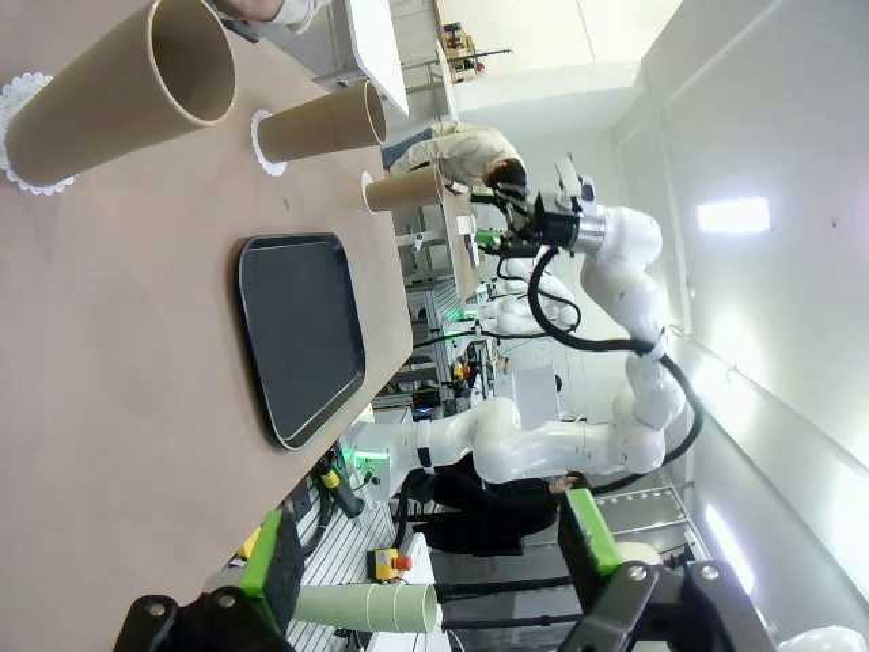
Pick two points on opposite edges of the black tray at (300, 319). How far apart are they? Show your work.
Actual size: about 26.2 cm
Edges: (283, 235), (320, 425)
Apparent size = sqrt((320 - 283)^2 + (425 - 235)^2) = 194 px
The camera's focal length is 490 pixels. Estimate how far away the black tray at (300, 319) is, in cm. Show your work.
Depth = focal length * actual size / apparent size = 490 * 26.2 / 194 = 66.2 cm
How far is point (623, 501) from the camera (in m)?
4.437
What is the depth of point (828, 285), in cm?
192.5
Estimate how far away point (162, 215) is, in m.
0.399
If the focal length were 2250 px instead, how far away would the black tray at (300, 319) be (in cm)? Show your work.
Depth = focal length * actual size / apparent size = 2250 * 26.2 / 194 = 303.9 cm
